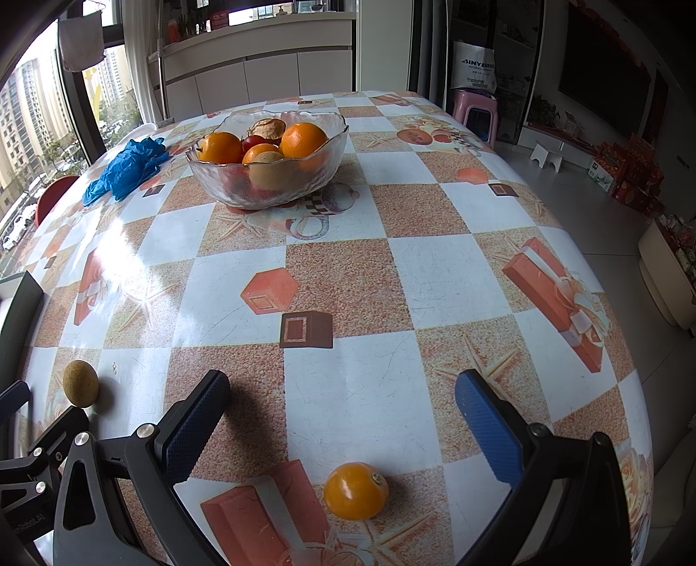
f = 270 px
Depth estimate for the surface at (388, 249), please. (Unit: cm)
approx. 15.8cm
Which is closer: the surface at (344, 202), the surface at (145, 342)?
the surface at (145, 342)
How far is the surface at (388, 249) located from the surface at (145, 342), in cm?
approx. 15.4cm
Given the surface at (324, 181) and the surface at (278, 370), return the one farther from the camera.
the surface at (324, 181)
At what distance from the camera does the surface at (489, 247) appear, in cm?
approx. 15.6cm
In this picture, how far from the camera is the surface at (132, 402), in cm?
approx. 10.0cm
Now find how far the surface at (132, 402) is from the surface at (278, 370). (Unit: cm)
approx. 8.5cm
